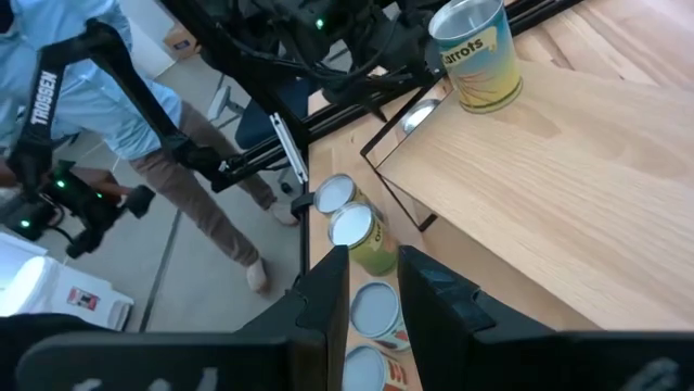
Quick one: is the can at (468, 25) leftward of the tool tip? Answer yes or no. No
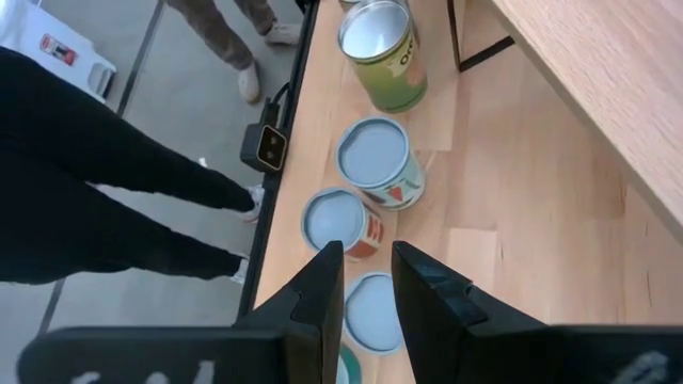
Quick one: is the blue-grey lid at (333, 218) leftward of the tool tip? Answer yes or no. Yes
